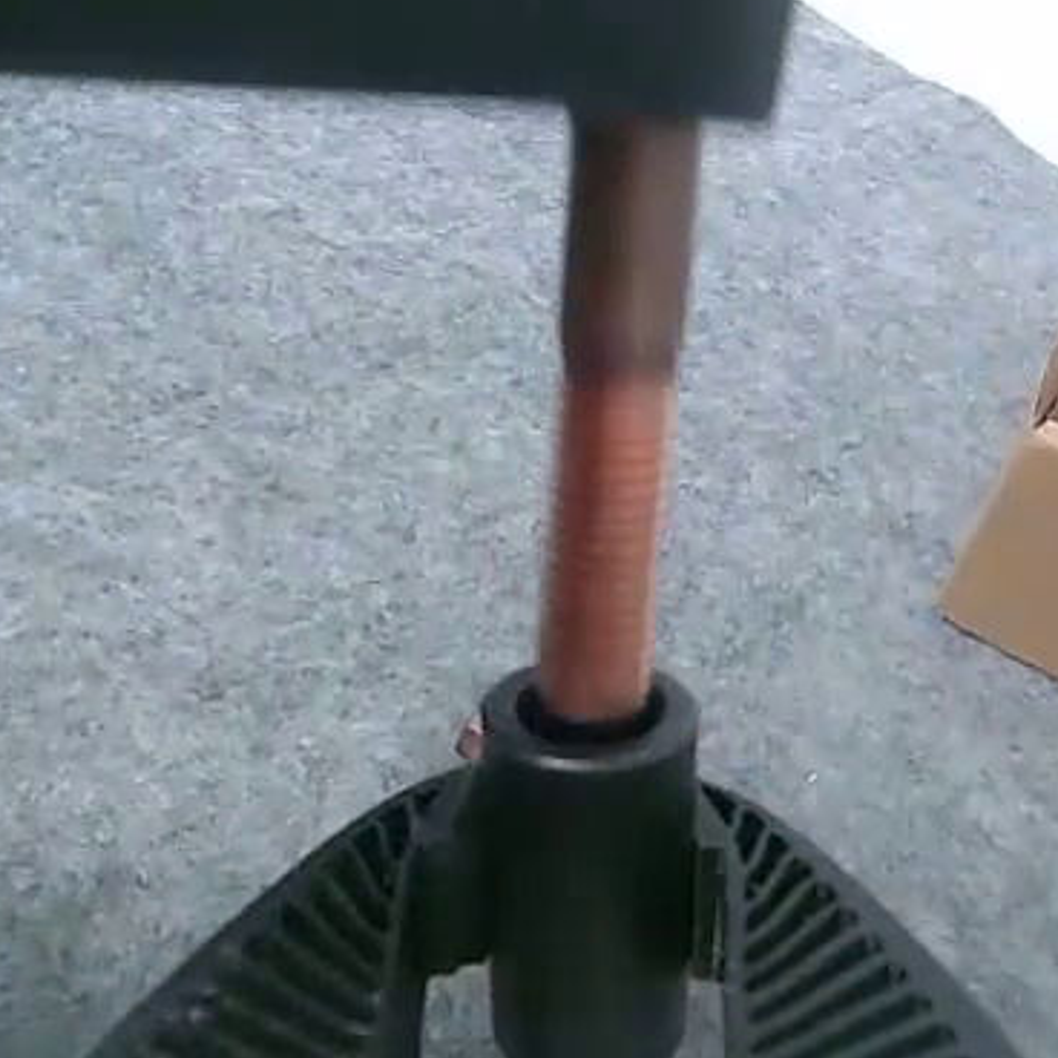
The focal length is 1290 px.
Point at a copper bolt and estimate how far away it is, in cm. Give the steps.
Position in the image: (628, 171)
Endpoints: (595, 724), (638, 122)
Size in the image = sqrt((638 - 595)**2 + (724 - 122)**2) = 604 px
Physical size ~ 5.0 cm
Distance = focal length * physical size / size in the image = 1290 * 5.0 / 604 = 10.7 cm
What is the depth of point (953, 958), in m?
0.278
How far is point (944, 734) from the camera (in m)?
0.319
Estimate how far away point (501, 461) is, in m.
0.352
